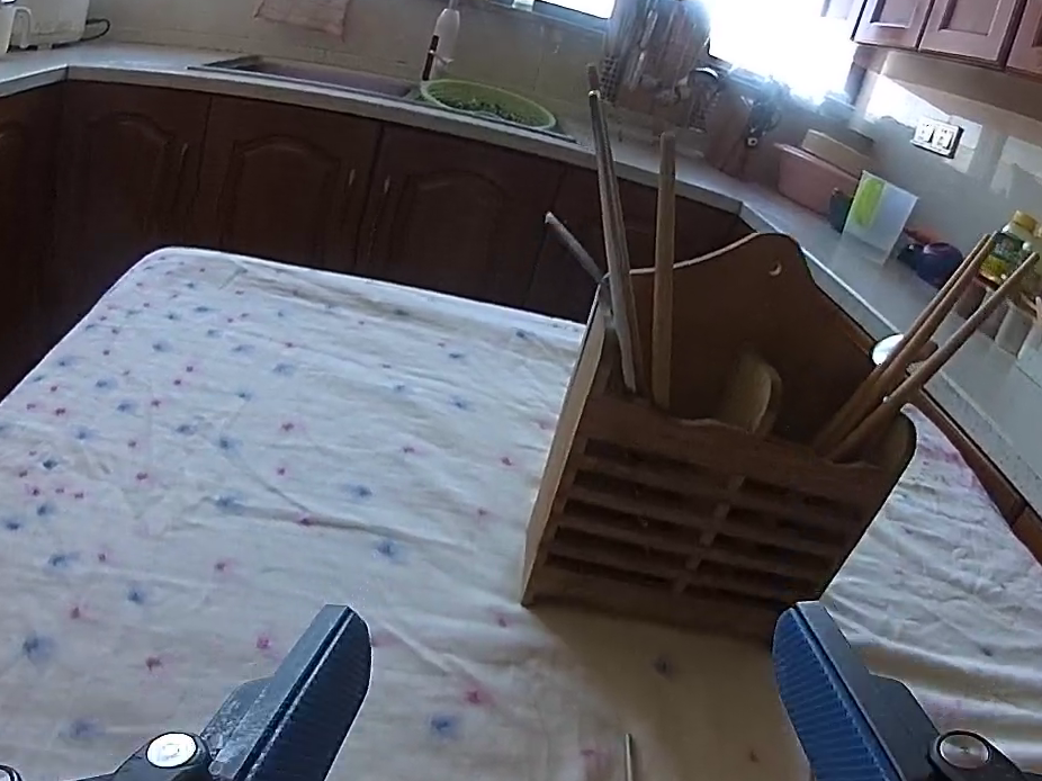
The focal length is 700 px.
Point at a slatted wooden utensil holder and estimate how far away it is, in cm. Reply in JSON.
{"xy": [683, 518], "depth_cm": 29.0}
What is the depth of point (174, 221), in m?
1.189
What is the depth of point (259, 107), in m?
1.099
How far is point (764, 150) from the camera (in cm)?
163.0
